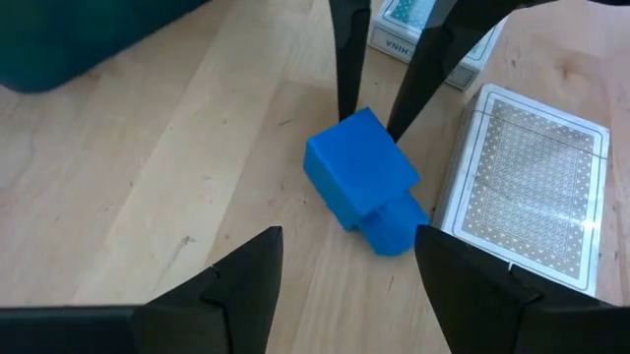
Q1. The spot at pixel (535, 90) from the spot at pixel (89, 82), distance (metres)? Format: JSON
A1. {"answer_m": 0.251}

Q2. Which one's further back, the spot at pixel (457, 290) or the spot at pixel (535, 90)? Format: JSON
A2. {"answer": "spot at pixel (535, 90)"}

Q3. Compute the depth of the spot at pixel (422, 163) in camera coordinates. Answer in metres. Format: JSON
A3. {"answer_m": 0.164}

